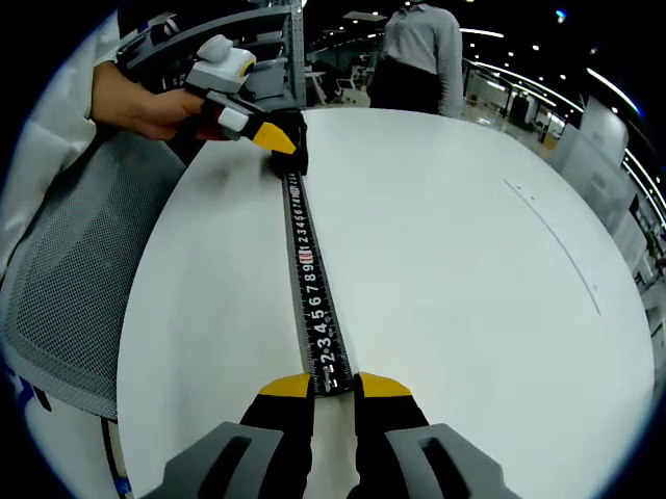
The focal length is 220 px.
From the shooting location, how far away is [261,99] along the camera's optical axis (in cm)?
104.0

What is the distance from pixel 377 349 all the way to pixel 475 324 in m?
0.081

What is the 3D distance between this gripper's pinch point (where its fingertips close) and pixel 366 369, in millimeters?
17

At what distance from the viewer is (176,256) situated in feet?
0.597

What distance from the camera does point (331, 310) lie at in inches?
5.89

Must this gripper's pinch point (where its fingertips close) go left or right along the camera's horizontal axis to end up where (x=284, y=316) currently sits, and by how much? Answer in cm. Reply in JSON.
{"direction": "left", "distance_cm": 4.1}

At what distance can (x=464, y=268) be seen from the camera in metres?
0.172

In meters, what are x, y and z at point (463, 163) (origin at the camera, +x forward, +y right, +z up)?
(0.294, 0.210, 0.165)

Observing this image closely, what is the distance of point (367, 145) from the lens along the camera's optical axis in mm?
323

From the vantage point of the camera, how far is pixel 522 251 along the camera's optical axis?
18.3cm

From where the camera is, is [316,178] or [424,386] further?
[316,178]

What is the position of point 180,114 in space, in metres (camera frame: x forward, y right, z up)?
(0.163, -0.180, 0.172)

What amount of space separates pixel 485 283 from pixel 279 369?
0.179m

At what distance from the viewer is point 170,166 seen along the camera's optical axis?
0.305 m

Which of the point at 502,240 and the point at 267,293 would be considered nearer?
the point at 267,293

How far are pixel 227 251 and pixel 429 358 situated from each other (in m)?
0.187

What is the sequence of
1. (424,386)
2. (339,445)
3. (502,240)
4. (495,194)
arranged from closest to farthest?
1. (339,445)
2. (424,386)
3. (502,240)
4. (495,194)

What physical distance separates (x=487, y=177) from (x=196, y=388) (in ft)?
1.432

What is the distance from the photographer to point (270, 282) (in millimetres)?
166

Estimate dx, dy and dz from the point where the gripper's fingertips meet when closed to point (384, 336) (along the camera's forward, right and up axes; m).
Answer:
(0.016, 0.028, 0.012)

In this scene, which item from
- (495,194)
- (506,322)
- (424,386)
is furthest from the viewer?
(495,194)

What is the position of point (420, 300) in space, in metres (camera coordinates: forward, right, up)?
(0.156, 0.063, -0.028)

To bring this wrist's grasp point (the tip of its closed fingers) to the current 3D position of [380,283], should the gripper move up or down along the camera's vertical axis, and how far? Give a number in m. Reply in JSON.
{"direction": "up", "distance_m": 0.047}

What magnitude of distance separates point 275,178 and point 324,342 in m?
0.216

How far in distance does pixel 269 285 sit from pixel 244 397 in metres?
0.086

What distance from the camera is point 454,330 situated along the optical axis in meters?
0.141

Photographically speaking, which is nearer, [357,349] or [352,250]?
[357,349]
